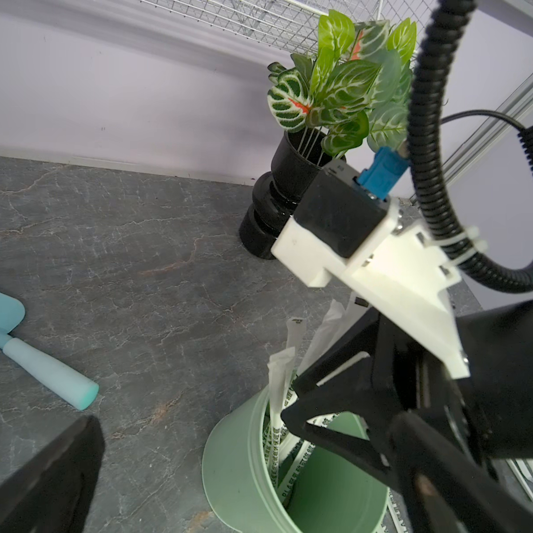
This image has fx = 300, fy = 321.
Input: I want to add a text label beside the pale blue handle on its side away from the gripper. Should it go to the left or right of the pale blue handle?
Output: Left
Input: Answer false or true: in the wrist camera view, the gripper is to the left of the mint-green cup.
Output: True
Input: With pixel x growing to the right, is the mint-green cup's x-coordinate smaller or larger than the gripper's in the camera image?
Output: Larger
Input: Cropping away the lower part of the picture bit by bit, which of the mint-green cup or the pale blue handle is the last to remain?
Output: The pale blue handle
Input: If the gripper shifted slightly right, as seen from its camera, would its distance to the pale blue handle become smaller or larger?
Output: Larger
